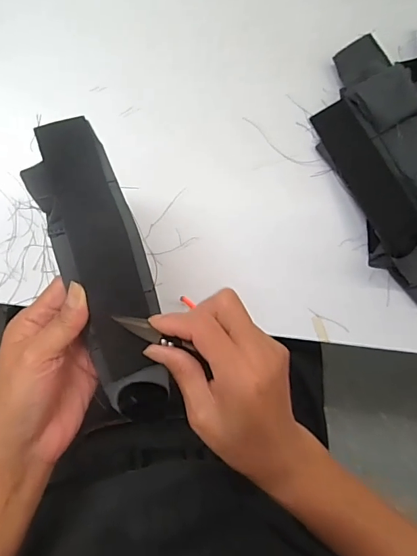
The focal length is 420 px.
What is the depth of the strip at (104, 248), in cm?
27.8
